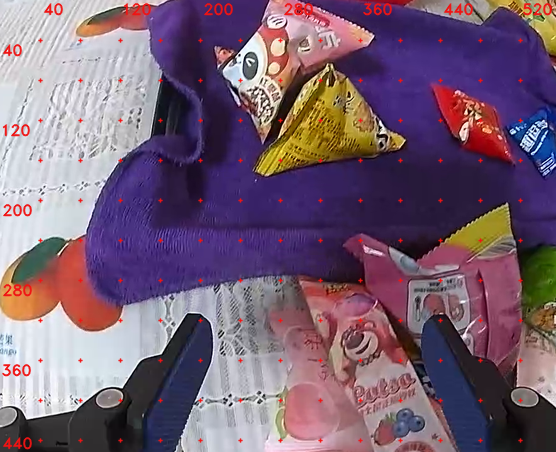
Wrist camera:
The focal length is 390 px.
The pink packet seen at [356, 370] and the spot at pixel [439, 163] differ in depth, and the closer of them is the pink packet seen at [356, 370].
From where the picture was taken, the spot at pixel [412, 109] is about 0.259 metres away.
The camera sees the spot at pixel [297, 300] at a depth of 0.194 metres.
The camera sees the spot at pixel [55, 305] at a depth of 0.178 metres.
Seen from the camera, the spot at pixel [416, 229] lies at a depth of 0.178 metres.
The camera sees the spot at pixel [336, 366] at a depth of 0.142 metres.
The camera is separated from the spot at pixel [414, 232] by 0.176 metres.
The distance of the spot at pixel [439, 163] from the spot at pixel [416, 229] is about 0.084 metres.
